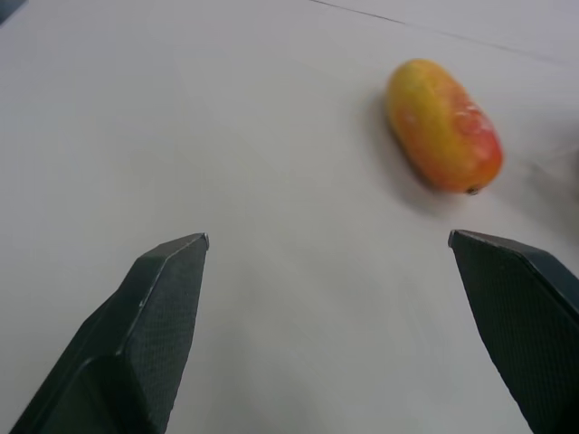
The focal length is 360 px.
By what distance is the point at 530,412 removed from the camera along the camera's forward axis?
0.068 meters

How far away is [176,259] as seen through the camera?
0.256 feet

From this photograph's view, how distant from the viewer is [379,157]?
247mm

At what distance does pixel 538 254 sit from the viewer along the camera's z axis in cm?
7.3

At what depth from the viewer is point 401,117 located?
236mm

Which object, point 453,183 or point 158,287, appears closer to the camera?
point 158,287

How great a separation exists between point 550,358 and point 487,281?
0.023 metres

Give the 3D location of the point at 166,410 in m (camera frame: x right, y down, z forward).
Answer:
(-0.024, 0.037, 0.068)

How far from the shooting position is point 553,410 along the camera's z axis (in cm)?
6.3

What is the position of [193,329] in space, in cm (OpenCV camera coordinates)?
(-2.3, 2.7, 8.7)

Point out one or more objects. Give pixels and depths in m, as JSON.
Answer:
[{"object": "mango", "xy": [442, 127], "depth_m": 0.214}]

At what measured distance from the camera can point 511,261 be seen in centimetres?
7.4

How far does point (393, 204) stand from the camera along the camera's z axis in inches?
8.80

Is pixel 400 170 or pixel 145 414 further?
pixel 400 170

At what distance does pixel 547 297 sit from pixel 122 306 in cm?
7.5

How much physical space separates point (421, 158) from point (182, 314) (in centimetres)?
18.5

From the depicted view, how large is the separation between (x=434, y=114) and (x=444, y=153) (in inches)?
1.15

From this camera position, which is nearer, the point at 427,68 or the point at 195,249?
the point at 195,249
